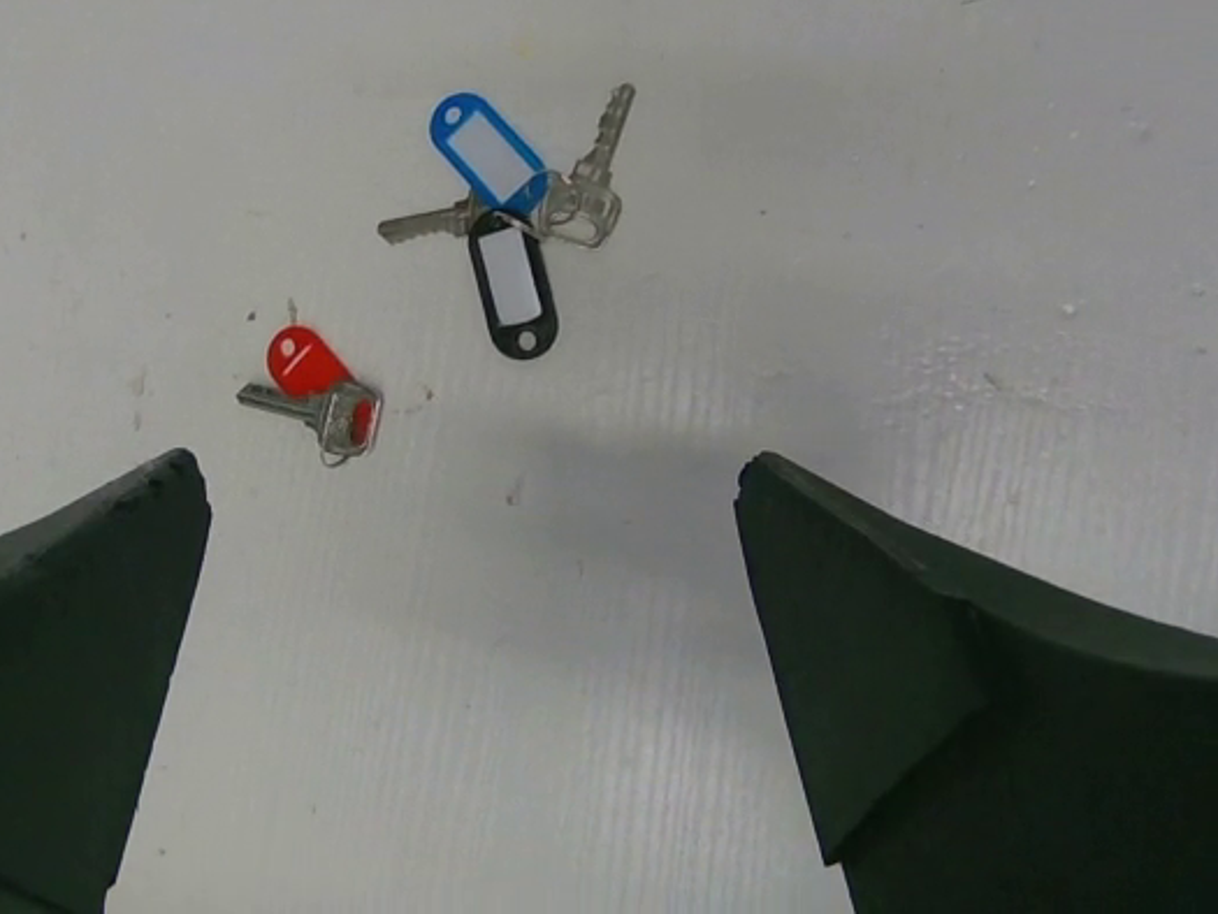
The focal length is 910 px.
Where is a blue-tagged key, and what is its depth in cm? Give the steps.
Location: (474, 138)
Edges: (465, 177), (514, 130)
Span in pixels = √((514 − 465)² + (177 − 130)²) = 68 px
Physical span ≈ 2.1 cm
Distance from the camera = focal length × physical span / span in pixels = 910 × 2.1 / 68 = 28.1 cm
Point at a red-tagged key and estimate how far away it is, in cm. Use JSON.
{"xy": [305, 367], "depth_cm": 30.6}
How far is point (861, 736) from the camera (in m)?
0.102
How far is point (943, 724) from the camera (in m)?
0.085
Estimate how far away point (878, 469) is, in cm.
25.0
